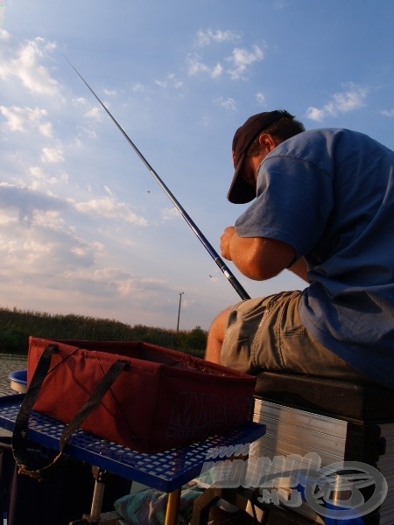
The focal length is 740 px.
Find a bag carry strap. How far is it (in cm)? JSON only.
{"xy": [70, 427], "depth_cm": 142.2}
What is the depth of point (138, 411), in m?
1.444
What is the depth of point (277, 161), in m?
1.725
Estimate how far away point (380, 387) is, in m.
1.616
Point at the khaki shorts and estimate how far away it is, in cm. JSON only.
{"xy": [277, 340], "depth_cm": 179.1}
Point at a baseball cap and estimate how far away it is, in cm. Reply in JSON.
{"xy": [240, 152], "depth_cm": 209.1}
